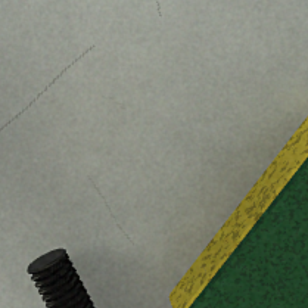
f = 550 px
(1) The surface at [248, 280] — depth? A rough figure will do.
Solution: 179 mm.
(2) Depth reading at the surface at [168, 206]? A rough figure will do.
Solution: Its depth is about 203 mm.
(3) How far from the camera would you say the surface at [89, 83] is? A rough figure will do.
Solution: Somewhere near 194 mm.
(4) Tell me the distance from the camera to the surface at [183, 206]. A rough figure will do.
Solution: Somewhere near 204 mm.
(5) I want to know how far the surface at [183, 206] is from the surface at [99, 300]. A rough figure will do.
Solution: Roughly 47 mm in a straight line.
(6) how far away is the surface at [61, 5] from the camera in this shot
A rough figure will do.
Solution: Somewhere near 190 mm.
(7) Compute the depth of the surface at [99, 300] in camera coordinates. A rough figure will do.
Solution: It's about 205 mm away.
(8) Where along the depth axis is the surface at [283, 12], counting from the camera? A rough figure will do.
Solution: 199 mm from the camera.
